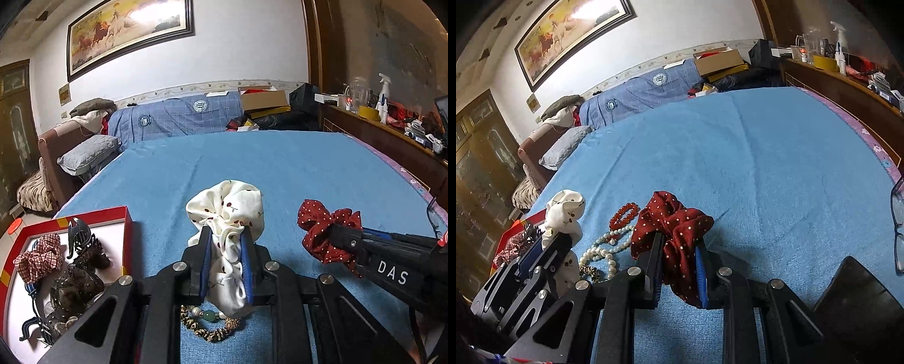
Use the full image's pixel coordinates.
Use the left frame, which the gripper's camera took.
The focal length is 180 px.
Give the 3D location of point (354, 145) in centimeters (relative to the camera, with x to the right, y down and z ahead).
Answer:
(45.7, -13.2, 50.0)

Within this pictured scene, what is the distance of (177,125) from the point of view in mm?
1585

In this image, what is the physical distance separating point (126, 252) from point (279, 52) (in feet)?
6.626

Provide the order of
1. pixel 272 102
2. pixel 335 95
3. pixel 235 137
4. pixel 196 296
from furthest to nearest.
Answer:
pixel 272 102, pixel 335 95, pixel 235 137, pixel 196 296

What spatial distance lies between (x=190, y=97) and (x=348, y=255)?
180.6cm

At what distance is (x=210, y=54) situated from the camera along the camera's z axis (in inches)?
60.00

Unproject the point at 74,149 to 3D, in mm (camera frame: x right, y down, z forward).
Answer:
(-1394, -310, 1233)

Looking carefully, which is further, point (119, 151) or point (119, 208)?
point (119, 151)

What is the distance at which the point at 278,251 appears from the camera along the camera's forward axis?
197 millimetres

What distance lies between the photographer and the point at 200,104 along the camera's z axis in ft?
5.141

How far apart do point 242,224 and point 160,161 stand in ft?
1.273

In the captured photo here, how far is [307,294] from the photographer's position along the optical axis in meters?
0.059

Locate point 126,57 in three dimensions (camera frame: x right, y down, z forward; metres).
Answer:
(-1.163, -1.483, 1.522)

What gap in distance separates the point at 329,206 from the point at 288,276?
0.236 meters

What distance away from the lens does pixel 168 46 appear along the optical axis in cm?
147.6

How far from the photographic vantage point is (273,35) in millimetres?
1334

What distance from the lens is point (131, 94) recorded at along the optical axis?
5.784 ft

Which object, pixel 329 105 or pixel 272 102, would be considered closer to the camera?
pixel 329 105

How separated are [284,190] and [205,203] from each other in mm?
209

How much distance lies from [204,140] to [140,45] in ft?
6.249

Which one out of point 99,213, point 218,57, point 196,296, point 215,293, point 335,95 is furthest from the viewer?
point 218,57

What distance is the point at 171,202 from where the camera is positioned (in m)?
0.295
